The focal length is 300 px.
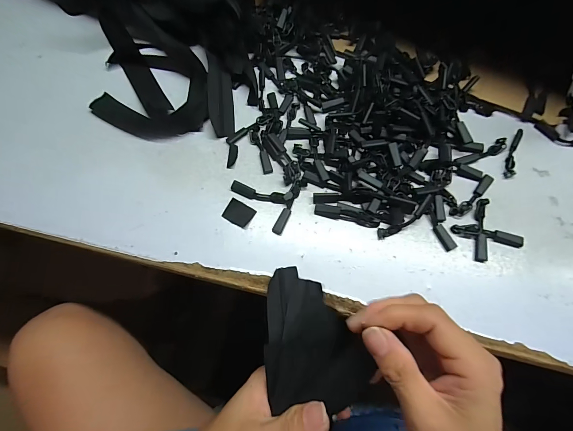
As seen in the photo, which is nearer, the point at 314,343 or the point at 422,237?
the point at 314,343

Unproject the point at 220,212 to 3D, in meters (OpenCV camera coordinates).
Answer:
(-0.060, -0.003, 0.277)

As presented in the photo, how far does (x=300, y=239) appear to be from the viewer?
0.873 feet

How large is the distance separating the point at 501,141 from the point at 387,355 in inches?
9.79

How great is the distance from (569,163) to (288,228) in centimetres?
28.0

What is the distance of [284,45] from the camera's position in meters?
0.331

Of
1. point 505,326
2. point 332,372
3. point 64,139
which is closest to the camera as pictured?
point 332,372

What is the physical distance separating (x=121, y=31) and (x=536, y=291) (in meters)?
0.509

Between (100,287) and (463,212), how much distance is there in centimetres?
110.4

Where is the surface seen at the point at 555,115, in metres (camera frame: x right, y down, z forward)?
(0.272, -0.101, 0.297)

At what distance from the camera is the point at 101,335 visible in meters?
0.352

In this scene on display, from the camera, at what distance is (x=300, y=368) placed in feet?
0.672

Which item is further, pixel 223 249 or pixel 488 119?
pixel 488 119

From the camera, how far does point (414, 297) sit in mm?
196

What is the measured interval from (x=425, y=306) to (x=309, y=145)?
18.1cm

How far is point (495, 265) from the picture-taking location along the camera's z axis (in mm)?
251

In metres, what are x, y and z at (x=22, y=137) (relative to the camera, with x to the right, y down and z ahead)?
(-0.282, -0.084, 0.325)

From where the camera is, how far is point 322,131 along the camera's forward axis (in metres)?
0.300

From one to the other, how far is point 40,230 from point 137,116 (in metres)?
0.142

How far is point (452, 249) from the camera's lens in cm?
25.8

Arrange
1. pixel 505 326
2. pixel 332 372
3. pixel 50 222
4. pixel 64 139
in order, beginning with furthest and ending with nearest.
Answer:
pixel 64 139
pixel 50 222
pixel 505 326
pixel 332 372

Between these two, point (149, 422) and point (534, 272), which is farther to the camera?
point (149, 422)

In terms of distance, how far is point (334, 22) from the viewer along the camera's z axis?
0.343 meters
